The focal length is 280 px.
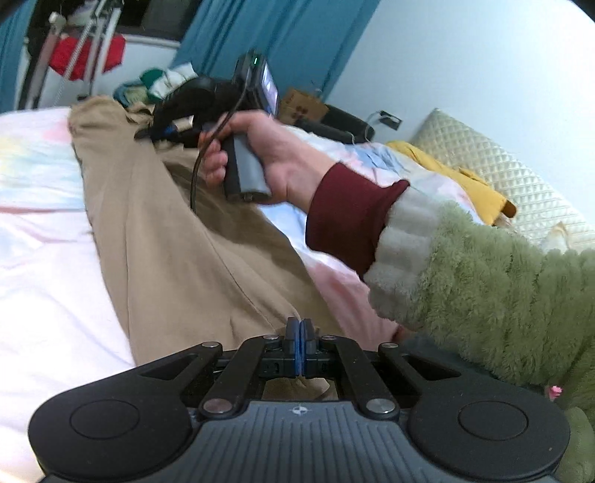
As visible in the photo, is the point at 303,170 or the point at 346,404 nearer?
the point at 346,404

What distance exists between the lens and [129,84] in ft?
3.58

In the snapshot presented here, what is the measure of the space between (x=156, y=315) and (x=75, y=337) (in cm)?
7.0

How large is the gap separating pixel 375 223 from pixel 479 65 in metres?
1.95

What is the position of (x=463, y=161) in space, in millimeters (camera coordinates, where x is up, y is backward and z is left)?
(572, -1326, -913)

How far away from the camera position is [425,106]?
1565mm

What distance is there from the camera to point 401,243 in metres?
0.18

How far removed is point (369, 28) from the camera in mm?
1724

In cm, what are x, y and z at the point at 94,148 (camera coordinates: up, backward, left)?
(16.6, -29.7, 31.0)

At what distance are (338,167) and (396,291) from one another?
116 mm

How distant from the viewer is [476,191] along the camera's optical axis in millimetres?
1190

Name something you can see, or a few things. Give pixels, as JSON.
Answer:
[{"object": "pastel bedsheet", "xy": [40, 237]}, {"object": "black cable", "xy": [195, 174]}]

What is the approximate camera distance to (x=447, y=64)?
1367 mm

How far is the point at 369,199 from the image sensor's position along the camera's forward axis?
8.36 inches

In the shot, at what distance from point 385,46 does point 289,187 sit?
230.3cm

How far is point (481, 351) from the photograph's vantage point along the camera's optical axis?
156 mm

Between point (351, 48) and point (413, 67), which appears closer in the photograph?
point (413, 67)
